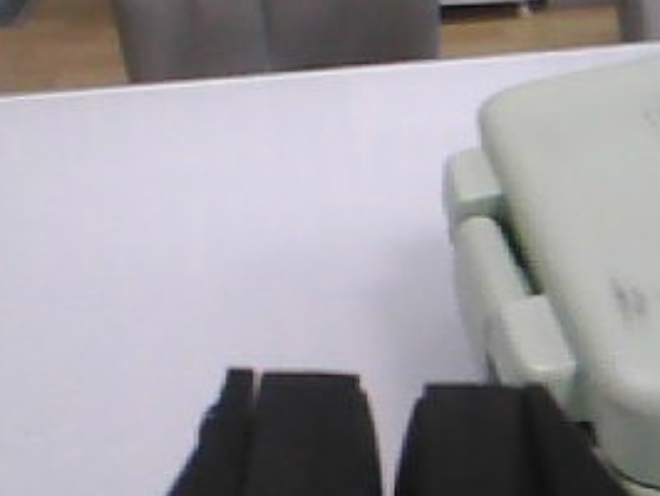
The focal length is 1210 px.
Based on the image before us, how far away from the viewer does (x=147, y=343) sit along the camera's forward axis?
0.592 meters

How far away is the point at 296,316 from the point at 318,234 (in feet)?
0.292

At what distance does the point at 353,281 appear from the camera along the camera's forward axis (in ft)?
2.063

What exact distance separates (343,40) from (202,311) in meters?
1.228

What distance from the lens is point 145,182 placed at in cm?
75.6

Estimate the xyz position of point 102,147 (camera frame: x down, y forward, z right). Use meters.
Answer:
(-0.066, 0.808, -0.149)

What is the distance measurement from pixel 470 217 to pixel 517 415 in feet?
1.332

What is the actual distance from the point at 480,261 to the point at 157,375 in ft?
0.557

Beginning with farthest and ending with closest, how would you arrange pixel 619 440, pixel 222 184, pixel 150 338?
pixel 222 184 > pixel 150 338 > pixel 619 440

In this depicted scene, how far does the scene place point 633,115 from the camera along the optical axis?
51.6cm

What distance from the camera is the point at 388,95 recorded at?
860mm

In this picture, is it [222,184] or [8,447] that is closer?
[8,447]

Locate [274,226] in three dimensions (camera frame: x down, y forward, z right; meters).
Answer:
(-0.012, 0.690, -0.031)

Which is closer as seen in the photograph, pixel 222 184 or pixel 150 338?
pixel 150 338

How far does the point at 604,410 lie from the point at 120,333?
288 mm

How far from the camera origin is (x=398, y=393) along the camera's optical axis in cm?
53.7

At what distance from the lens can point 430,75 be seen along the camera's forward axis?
89.0 cm

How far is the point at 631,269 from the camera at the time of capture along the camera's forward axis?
16.64 inches

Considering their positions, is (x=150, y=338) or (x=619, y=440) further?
(x=150, y=338)

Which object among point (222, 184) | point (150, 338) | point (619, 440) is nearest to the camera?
point (619, 440)

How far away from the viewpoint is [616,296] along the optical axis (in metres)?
0.412

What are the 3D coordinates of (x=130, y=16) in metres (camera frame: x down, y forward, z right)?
(-0.309, 1.621, -0.265)

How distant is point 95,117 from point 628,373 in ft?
1.838
